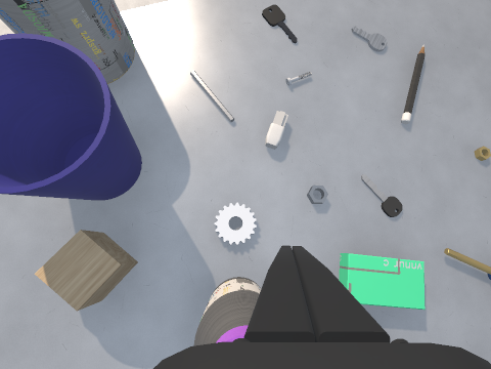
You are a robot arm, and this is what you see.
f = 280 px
**Question:** Tell me the gap between the fingertips and the cube seen at (x=86, y=269). I need it in mm. Number only.
**Answer:** 140

**Question:** If you want to line up with the box seen at (x=384, y=280), is it a left or a right move?
**Answer:** right

**Question:** What is the two-direction offset between the gripper axis and the spot at (x=345, y=84)? I need it in mm. Number only. Positive means left and down.
**Answer:** (-64, -125)

**Question:** Could you estimate how far the nut seen at (x=321, y=191) is from the fingertips of the gripper? I need it in mm. Number only.
**Answer:** 105

